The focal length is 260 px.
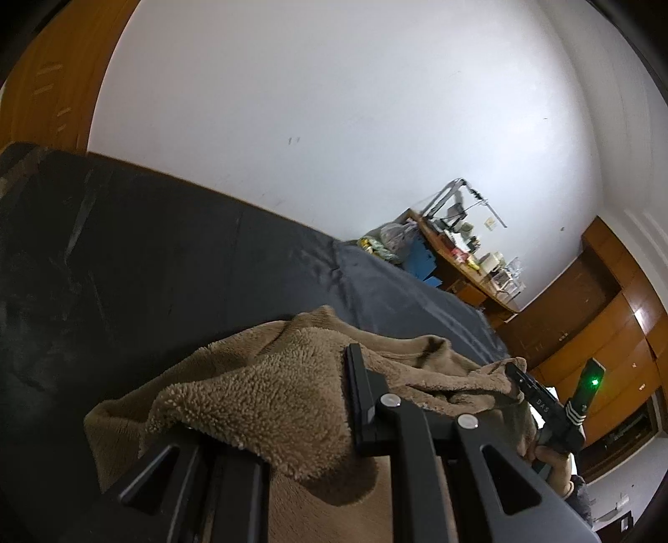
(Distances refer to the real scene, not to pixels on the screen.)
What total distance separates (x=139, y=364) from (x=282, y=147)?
146.3 cm

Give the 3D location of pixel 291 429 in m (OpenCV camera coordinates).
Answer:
(-0.012, 0.043, 0.067)

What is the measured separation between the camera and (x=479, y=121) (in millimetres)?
1297

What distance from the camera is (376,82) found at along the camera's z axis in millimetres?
1092

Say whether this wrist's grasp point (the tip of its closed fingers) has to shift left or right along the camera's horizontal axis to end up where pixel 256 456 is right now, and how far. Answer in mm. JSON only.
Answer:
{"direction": "left", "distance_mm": 21}

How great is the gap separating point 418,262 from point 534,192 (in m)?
1.566

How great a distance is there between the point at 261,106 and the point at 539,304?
382.4 centimetres

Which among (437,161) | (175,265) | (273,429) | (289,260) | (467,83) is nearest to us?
(273,429)

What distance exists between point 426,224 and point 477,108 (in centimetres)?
98.3

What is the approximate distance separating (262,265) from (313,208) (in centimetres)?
147.9

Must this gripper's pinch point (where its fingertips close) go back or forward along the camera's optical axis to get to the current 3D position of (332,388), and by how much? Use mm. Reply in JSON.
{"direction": "back", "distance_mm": 43}

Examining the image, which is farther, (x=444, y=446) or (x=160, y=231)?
(x=160, y=231)

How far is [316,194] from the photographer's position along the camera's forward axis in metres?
1.612

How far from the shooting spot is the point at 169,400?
0.062 m

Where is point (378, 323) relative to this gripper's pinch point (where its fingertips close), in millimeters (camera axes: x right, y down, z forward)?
(67, 21, 220)

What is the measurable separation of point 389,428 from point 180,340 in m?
0.173

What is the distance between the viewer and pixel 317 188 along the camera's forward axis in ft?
5.188

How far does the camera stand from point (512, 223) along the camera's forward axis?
2.101m

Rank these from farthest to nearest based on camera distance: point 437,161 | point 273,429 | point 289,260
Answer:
1. point 437,161
2. point 289,260
3. point 273,429

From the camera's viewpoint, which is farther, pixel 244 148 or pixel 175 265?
pixel 244 148

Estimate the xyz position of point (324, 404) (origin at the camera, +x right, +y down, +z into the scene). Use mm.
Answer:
(-2, 40, 78)

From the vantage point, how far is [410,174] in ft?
5.256

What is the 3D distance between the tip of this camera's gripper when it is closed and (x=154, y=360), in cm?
13.4

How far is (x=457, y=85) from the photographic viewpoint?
1.095 meters

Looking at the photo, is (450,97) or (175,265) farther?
(450,97)

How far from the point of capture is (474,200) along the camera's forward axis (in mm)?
1842

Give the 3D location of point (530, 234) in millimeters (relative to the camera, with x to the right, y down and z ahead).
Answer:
(2325, -569, 2268)
